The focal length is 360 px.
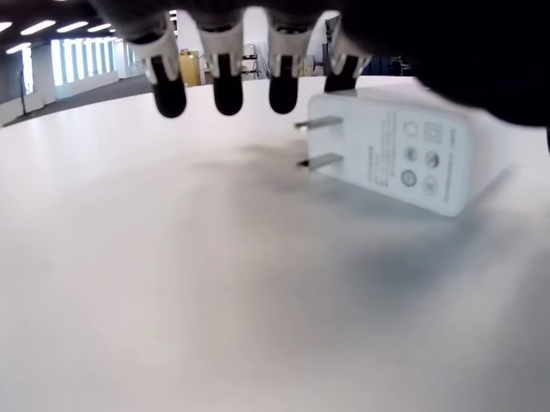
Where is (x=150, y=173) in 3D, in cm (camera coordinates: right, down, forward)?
(-5.1, -1.4, 14.2)

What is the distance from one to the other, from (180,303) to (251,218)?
37mm

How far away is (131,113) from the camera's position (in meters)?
0.317

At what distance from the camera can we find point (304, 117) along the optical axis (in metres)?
0.226

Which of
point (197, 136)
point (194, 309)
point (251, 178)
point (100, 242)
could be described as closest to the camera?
point (194, 309)

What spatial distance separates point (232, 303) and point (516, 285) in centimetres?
6.2

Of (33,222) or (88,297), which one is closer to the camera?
(88,297)

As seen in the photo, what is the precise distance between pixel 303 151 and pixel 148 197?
70 millimetres

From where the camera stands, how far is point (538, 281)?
0.063 meters

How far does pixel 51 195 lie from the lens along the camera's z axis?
5.16 inches

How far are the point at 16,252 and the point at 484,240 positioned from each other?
0.446ft

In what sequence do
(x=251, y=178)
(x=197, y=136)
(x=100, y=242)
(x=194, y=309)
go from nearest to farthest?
(x=194, y=309)
(x=100, y=242)
(x=251, y=178)
(x=197, y=136)

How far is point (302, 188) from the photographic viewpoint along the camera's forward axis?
4.55 inches

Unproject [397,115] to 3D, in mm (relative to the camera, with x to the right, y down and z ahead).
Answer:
(34, -25, 93)

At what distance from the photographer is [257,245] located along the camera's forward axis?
0.281 ft

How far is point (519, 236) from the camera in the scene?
0.080 m

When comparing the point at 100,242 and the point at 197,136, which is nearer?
the point at 100,242

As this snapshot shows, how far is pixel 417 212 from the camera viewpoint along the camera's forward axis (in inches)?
3.76

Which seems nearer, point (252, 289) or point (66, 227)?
point (252, 289)

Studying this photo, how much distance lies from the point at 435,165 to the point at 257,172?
66 mm

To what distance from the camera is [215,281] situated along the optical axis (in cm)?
7.4

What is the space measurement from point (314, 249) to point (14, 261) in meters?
0.088

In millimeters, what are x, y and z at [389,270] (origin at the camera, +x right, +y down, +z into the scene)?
(25, 14, 73)
